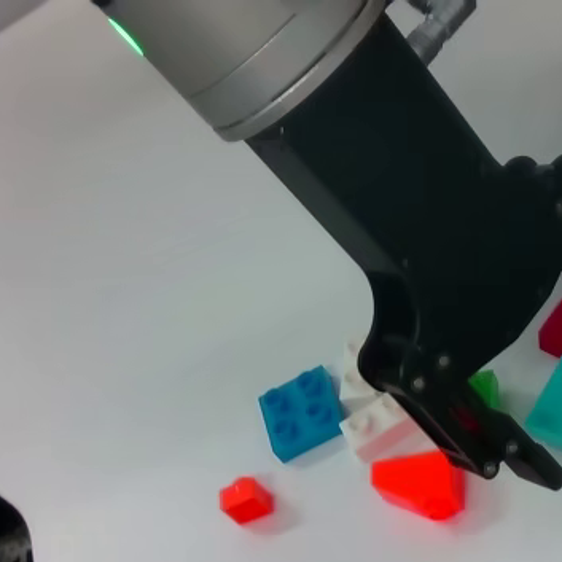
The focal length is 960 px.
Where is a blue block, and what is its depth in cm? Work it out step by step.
Pixel: (301, 413)
Edges: (268, 431), (336, 396)
Apparent size = sqrt((336 - 268)^2 + (431 - 396)^2) = 76 px
Real size ≈ 3.1 cm
Depth = focal length * real size / apparent size = 960 * 3.1 / 76 = 39.2 cm
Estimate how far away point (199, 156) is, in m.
0.528
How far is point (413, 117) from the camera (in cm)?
22.3
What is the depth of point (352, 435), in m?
0.377
